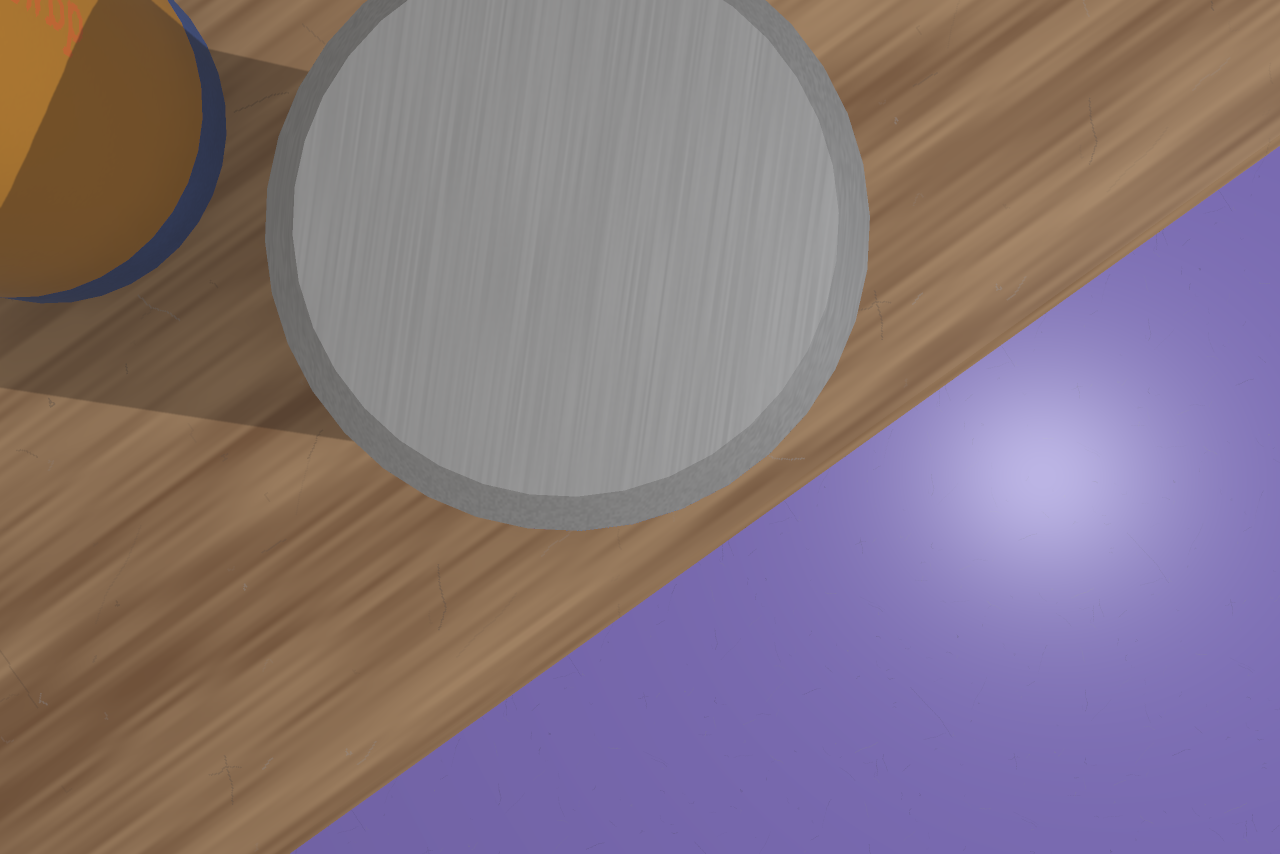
* **depth at point (x=1200, y=813):** 117.4 cm
* **d(the can near (x=567, y=247), point (x=634, y=343)):** 1.2 cm
* **sensor-to-point (x=998, y=839) distance:** 117.4 cm
* **lens-to-can near (x=567, y=247) distance:** 14.3 cm
* **depth to point (x=414, y=348):** 14.3 cm
* **nearest pick (point (x=634, y=343), point (x=1016, y=218)):** point (x=634, y=343)
